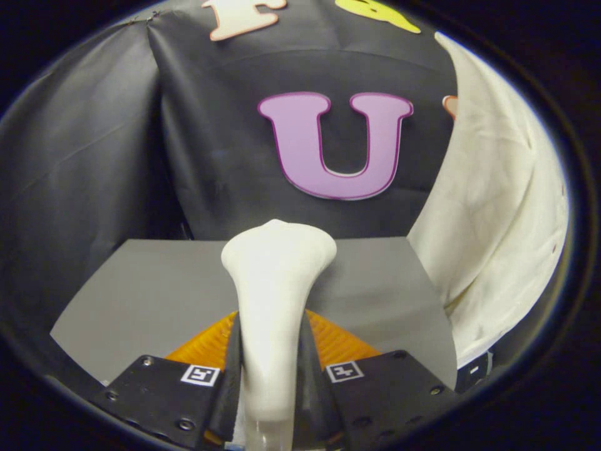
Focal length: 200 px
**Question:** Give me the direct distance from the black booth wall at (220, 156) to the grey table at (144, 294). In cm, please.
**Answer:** My estimate is 44.4 centimeters.

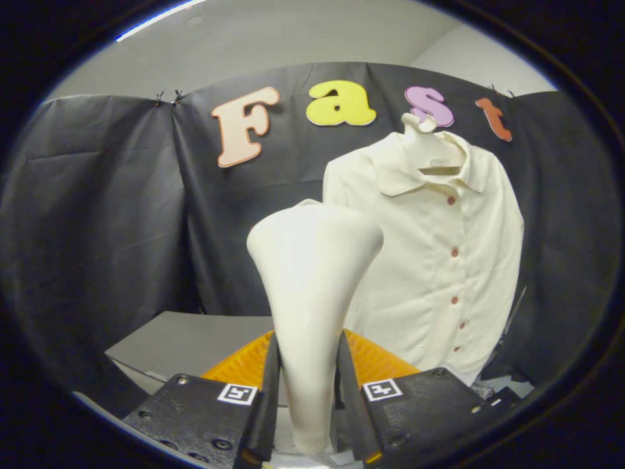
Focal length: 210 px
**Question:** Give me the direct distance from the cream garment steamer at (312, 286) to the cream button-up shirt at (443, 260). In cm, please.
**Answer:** My estimate is 28.4 centimeters.

